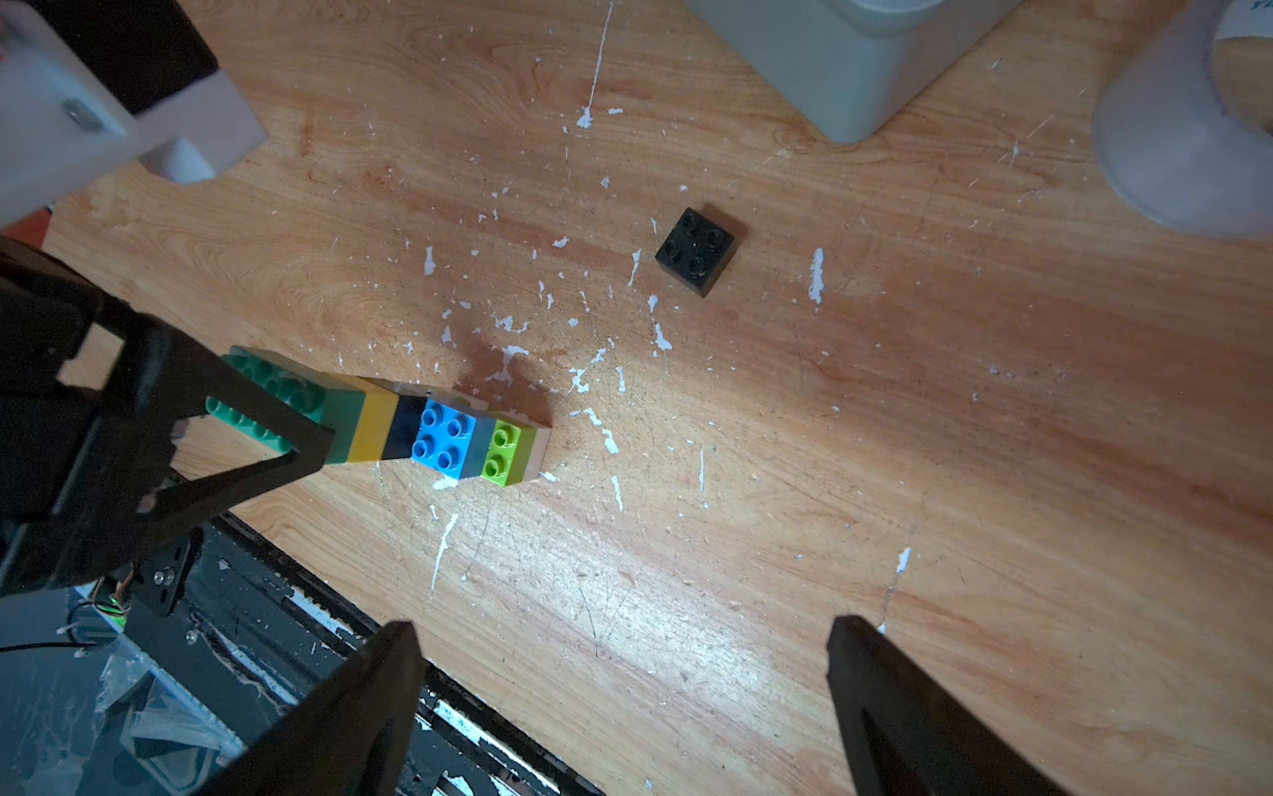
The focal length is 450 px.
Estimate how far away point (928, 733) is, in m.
0.066
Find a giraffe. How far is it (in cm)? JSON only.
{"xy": [441, 435], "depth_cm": 23.3}
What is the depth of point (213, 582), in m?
0.357
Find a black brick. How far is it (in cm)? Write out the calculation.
Pixel: (696, 251)
Opposite edges: (670, 233), (723, 270)
Span in pixels = √((723 - 670)² + (270 - 233)²) = 65 px
Physical span ≈ 3.5 cm
Distance from the camera = focal length × physical span / span in pixels = 450 × 3.5 / 65 = 24.2 cm
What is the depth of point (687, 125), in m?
0.269
